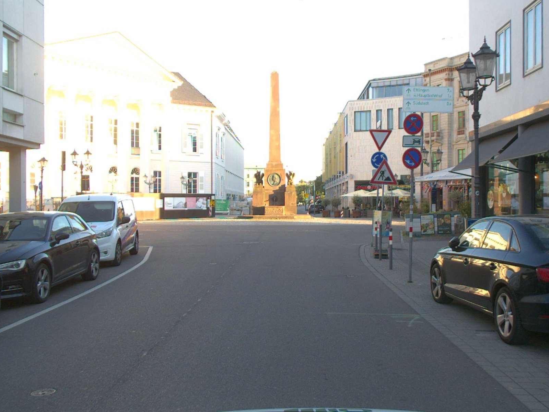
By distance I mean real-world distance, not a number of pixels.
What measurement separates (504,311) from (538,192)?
12.2 metres

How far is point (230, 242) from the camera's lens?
68.2ft

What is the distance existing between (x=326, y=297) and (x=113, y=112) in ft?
189

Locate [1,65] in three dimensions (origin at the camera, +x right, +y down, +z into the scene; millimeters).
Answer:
(-9918, -4877, 20560)

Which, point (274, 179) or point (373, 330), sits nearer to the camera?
point (373, 330)

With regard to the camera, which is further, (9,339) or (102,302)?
(102,302)

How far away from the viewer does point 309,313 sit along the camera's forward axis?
7.80m

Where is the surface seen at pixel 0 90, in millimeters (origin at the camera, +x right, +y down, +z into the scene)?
(-9360, -3778, 19380)

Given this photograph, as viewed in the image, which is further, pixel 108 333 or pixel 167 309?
pixel 167 309

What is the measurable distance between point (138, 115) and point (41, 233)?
189 feet

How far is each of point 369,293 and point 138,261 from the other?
779 cm

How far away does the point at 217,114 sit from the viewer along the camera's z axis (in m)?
72.2

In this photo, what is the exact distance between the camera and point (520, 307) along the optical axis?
19.6ft

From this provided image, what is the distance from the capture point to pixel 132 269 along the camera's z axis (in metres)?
13.5

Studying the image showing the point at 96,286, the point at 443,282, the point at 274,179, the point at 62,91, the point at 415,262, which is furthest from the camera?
the point at 62,91

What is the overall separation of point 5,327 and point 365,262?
9.35 m

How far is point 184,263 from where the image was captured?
47.9 ft

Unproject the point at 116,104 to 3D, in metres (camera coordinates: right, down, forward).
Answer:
(-16.69, -10.25, 59.47)

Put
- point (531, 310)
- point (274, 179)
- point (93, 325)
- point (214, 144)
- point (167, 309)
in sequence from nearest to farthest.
point (531, 310) → point (93, 325) → point (167, 309) → point (274, 179) → point (214, 144)

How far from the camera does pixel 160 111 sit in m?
64.3

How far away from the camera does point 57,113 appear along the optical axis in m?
57.3

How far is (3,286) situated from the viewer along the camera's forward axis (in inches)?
295

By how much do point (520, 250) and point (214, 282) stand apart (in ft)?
20.4
